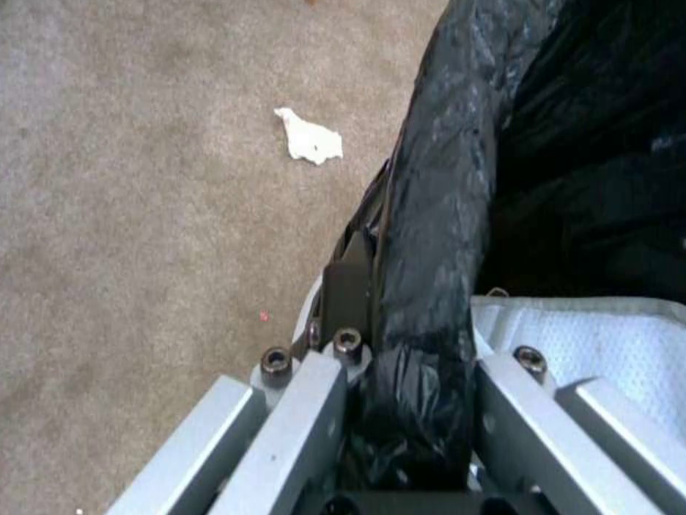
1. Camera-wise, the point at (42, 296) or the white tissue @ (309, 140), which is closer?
The point at (42, 296)
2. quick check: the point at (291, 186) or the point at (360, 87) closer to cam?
The point at (291, 186)
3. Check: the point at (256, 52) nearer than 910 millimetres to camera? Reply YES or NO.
YES
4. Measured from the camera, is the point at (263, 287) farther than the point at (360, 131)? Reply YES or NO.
NO
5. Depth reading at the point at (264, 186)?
572 millimetres
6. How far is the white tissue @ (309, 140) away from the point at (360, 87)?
176 millimetres
